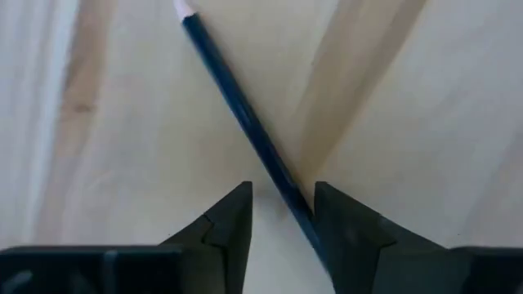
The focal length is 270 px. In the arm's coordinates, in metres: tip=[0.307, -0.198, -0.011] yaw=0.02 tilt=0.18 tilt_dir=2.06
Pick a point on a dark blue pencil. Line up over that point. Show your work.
Dark blue pencil: at (189, 19)
Spot straight below the gripper: (287, 195)
Offset right in the image ≈ -0.037 m
Offset up in the image ≈ 0.068 m
Image right, in the arm's axes = (cos(yaw), sin(yaw)) = (cos(0.02), sin(0.02)) = (1.000, 0.020)
Image up, in the arm's axes = (-sin(yaw), cos(yaw)) = (-0.020, 1.000)
Move = offset right × image right + offset up × image up = -0.037 × (1.000, 0.020) + 0.068 × (-0.020, 1.000) = (-0.038, 0.067) m
Goal = tip + move = (0.307, -0.198) + (-0.038, 0.067) = (0.269, -0.131) m
Distance to move = √((-0.038)² + 0.067²) = 0.077 m
Already lined up (within 0.02 m)? 0.077 ≥ 0.02, so no
